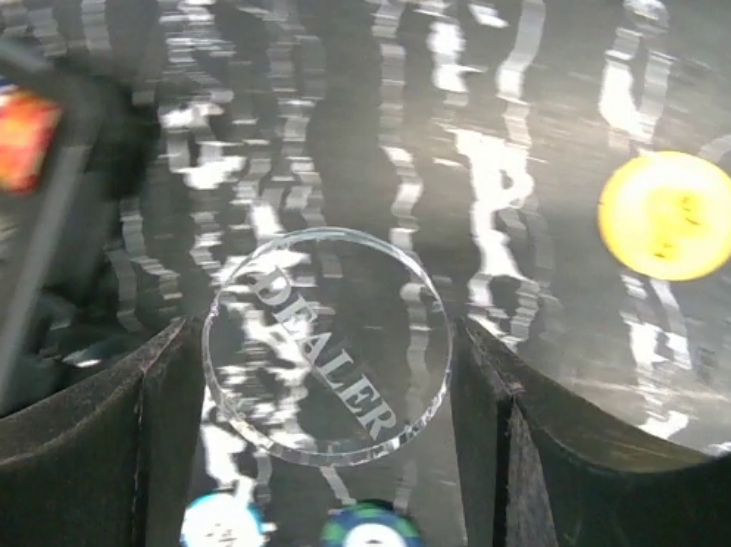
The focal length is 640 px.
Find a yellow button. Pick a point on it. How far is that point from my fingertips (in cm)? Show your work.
Where the fingertips would meet: at (329, 333), depth ≈ 14.9 cm
Yellow button: at (671, 199), depth ≈ 25.2 cm
Ahead = object depth - fingertip depth = 25.2 - 14.9 = 10.3 cm
Right of the fingertips ≈ 13.0 cm
Down from the fingertips ≈ -4.1 cm
Distance = sqrt(ahead^2 + right^2 + down^2) = sqrt(10.3^2 + 13.0^2 + (-4.1)^2) = 17.1 cm
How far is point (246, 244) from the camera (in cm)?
29.5
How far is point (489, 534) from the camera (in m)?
0.10
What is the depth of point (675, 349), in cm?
26.2
